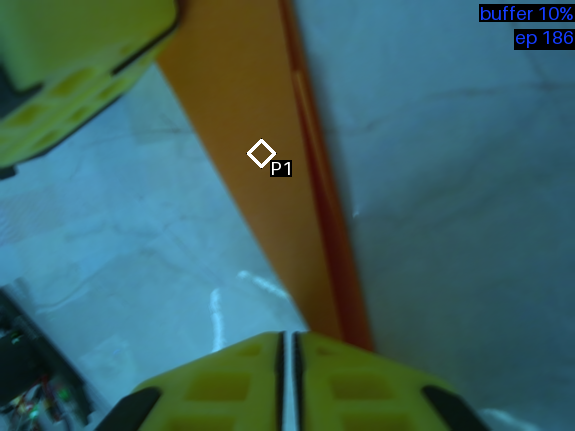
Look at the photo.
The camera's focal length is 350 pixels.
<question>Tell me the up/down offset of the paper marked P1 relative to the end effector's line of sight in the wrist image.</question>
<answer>up: 5.1 cm</answer>
